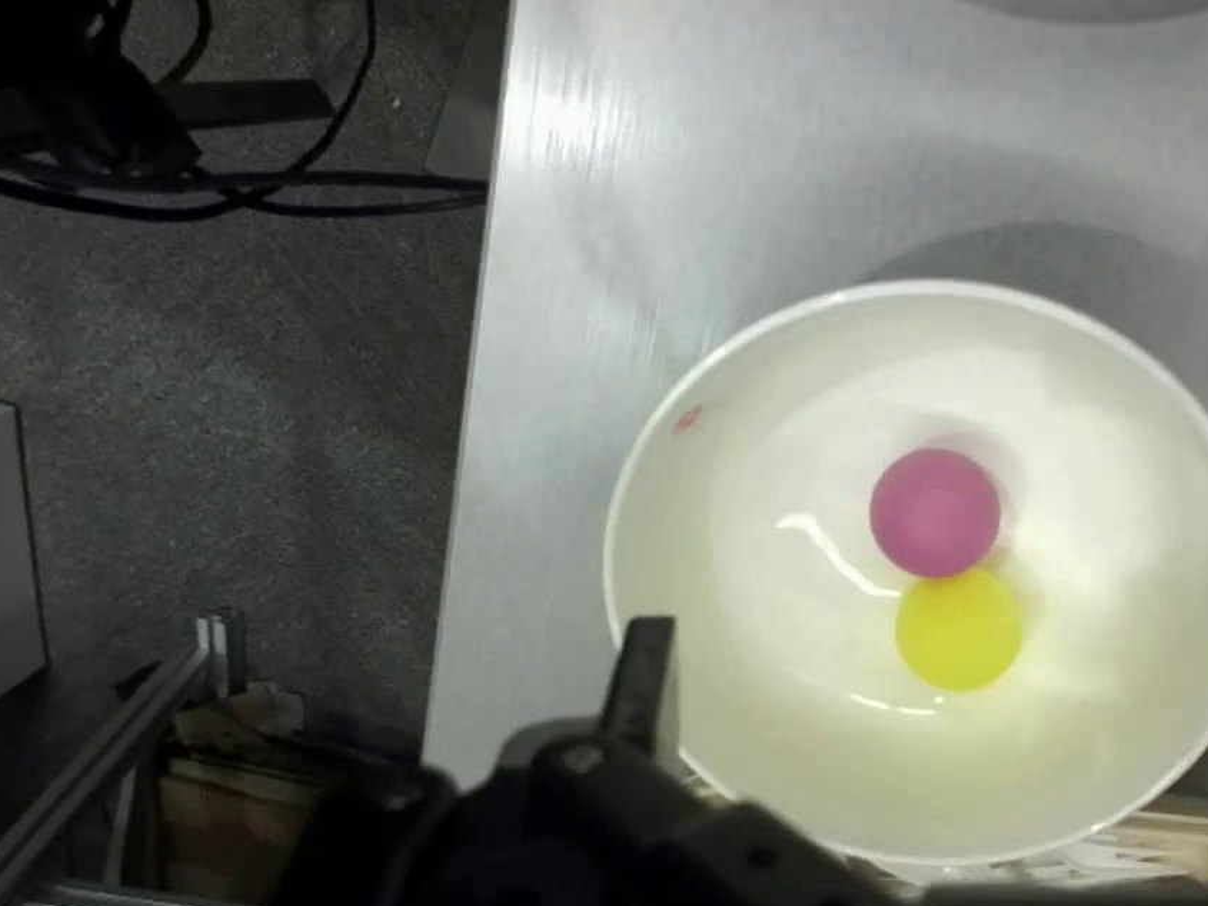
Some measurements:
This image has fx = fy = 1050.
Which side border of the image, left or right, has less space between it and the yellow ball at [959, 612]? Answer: right
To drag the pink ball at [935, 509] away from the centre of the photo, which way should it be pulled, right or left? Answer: right
